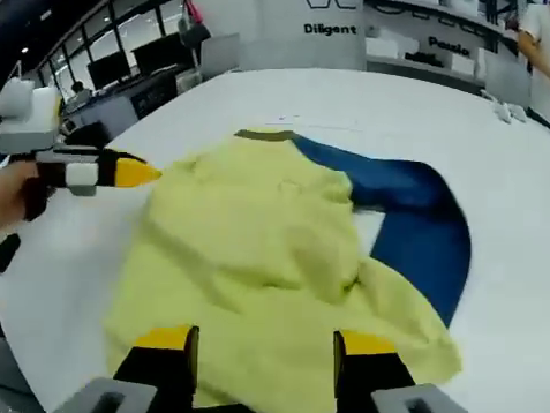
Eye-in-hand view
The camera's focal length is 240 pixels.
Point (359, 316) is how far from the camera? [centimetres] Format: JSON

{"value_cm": 16.1}

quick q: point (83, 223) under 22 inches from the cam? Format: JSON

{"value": true}

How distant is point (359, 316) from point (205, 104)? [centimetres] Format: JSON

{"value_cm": 66.0}

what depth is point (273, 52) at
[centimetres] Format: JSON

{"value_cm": 227.2}

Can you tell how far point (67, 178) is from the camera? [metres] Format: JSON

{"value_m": 0.161}

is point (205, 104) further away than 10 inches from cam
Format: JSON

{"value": true}

